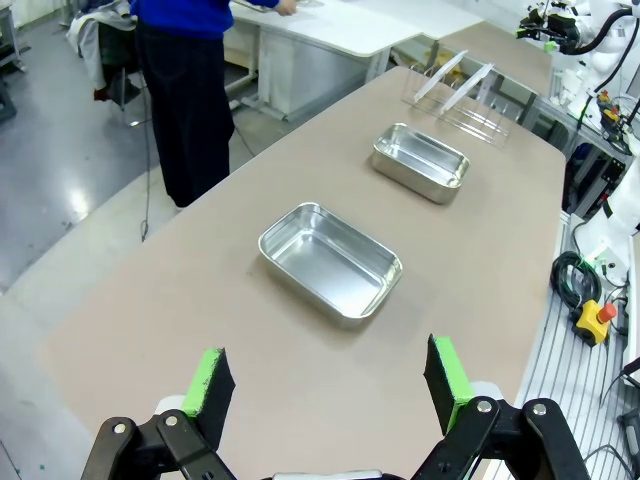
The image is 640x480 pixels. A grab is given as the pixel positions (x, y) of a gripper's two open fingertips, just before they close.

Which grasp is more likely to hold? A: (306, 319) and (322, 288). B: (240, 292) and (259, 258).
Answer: A

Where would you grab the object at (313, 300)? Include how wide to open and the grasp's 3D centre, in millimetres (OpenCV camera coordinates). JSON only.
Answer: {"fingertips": [[310, 325], [326, 290]], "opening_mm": 60, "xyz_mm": [-2, 83, 484]}

